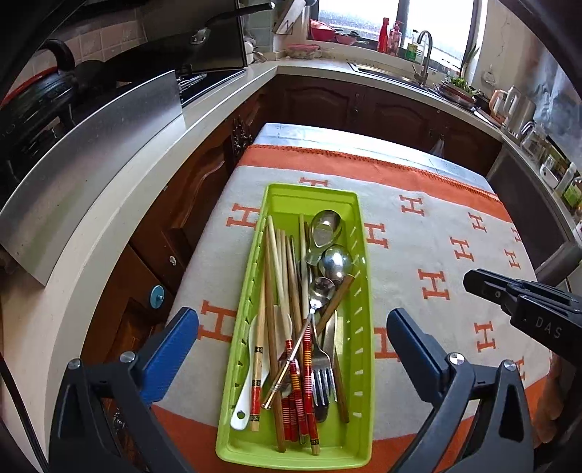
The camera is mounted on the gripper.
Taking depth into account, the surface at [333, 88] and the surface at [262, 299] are 0.839 m apart.
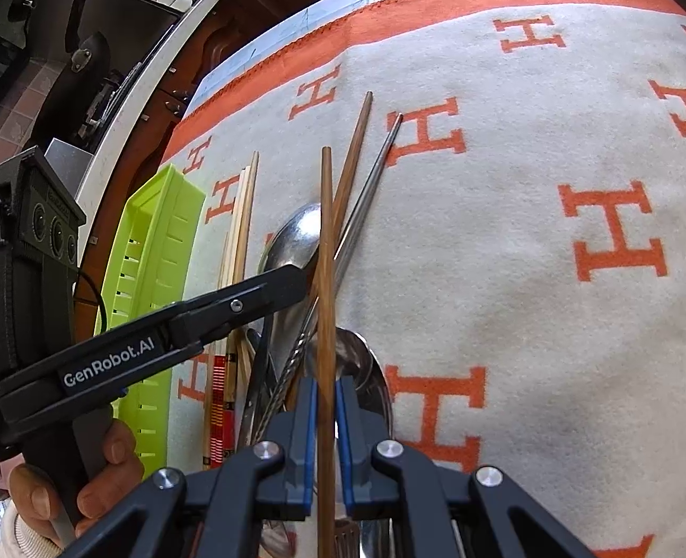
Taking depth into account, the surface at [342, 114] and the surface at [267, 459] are 0.212 m apart.
